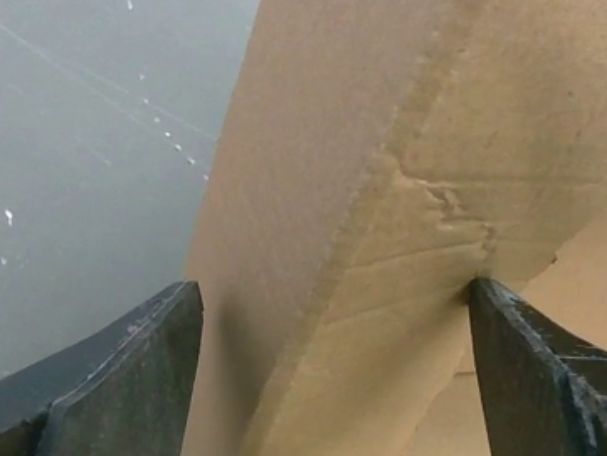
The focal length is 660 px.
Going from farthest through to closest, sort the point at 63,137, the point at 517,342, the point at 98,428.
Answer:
1. the point at 63,137
2. the point at 517,342
3. the point at 98,428

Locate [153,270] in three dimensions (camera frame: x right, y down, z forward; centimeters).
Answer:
(-5.6, 1.6, 25.0)

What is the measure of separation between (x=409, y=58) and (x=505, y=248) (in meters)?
0.06

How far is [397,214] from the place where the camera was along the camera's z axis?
0.358ft

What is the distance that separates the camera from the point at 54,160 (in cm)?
26.2

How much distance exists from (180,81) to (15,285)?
0.429 feet

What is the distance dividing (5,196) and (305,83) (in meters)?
0.17

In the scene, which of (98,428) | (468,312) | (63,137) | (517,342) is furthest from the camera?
(63,137)

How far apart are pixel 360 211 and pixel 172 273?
0.16m

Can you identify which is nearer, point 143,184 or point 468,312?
point 468,312

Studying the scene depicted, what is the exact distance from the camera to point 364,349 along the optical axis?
0.14 meters

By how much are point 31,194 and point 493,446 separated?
0.19 meters

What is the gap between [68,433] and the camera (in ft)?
0.26

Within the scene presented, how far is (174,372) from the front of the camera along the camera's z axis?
0.13 m

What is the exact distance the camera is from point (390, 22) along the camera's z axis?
97 mm

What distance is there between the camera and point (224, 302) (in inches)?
6.15

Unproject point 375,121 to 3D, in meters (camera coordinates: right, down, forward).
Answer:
(0.011, -0.016, 0.100)

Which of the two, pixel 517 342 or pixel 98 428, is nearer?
pixel 98 428

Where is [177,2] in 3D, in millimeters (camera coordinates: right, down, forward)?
(-67, -120, 348)

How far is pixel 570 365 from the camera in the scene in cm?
9.3

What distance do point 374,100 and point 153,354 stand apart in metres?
0.06

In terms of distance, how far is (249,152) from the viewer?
5.64 inches
